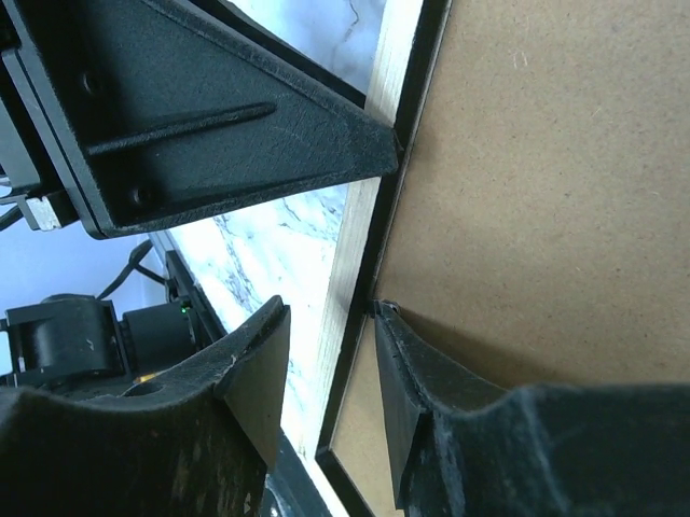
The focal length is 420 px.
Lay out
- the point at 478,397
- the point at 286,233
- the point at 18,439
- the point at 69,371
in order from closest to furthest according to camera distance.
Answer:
the point at 18,439, the point at 478,397, the point at 286,233, the point at 69,371

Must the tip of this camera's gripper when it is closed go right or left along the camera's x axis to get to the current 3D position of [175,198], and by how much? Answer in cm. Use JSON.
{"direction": "left", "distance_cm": 4.4}

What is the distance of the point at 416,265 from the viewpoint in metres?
0.14

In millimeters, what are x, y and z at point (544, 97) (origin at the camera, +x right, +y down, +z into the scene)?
(45, -38, 97)

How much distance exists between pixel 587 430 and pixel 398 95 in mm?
113

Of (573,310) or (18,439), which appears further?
(573,310)

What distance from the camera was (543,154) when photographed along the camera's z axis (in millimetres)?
100

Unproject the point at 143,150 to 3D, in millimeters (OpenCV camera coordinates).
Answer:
(-57, -31, 117)

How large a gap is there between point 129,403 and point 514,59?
0.11 meters

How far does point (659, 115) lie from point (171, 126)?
0.11 meters

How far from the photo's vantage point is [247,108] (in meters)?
0.11

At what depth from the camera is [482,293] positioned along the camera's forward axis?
123 millimetres

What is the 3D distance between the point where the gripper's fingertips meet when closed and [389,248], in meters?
0.03

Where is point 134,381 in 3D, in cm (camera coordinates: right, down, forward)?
(-18.5, 10.4, 36.2)

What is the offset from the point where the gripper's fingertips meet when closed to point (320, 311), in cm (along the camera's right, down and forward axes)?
(-0.8, 0.6, 6.6)

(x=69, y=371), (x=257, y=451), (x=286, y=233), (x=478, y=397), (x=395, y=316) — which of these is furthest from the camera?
(x=69, y=371)

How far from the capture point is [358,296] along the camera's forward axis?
0.17m

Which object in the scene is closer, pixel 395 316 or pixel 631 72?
pixel 631 72

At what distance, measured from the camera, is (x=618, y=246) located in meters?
0.09

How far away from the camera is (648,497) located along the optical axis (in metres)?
0.03

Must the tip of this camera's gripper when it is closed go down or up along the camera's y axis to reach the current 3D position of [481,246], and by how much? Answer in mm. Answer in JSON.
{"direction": "up", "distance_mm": 24}

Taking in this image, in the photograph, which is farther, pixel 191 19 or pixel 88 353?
pixel 88 353

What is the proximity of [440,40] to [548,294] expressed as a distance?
0.246 feet

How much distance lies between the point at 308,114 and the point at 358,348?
4.15 inches

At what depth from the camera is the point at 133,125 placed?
0.377 feet

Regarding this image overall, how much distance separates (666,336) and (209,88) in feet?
0.40

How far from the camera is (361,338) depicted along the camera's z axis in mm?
179
